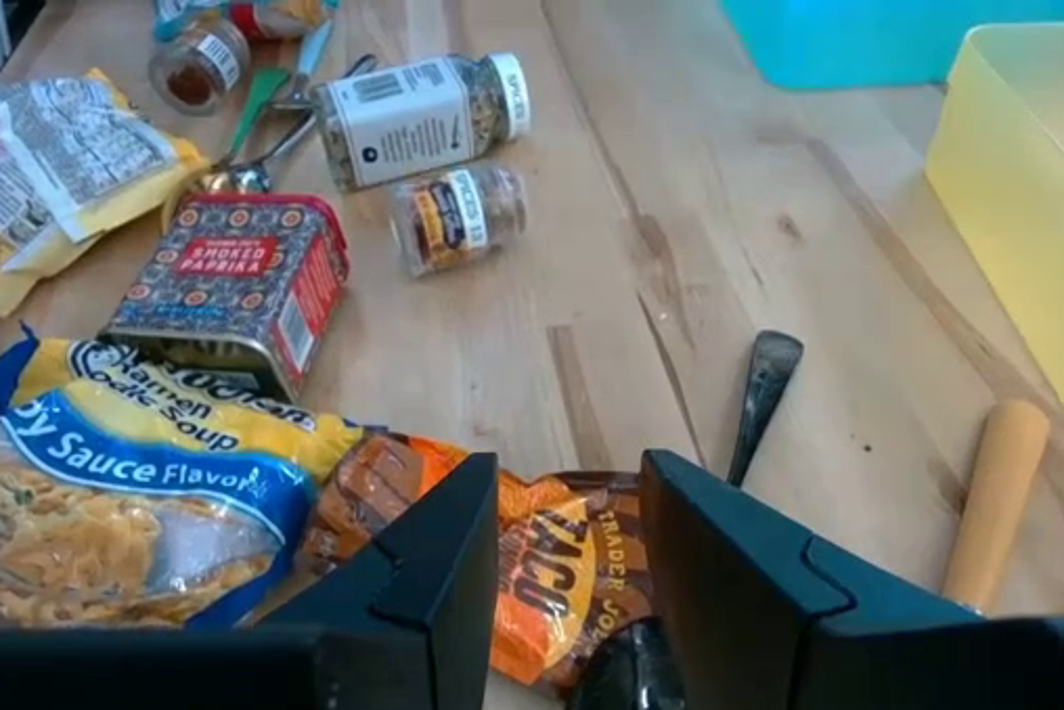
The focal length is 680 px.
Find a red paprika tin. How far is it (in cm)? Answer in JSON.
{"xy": [241, 283], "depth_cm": 25.2}
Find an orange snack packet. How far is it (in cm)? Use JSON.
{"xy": [553, 577], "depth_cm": 21.2}
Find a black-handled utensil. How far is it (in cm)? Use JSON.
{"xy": [763, 388], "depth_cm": 26.4}
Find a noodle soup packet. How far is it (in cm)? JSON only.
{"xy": [103, 493], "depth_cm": 19.2}
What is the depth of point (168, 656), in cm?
3.5
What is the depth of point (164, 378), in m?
0.231
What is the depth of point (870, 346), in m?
0.280
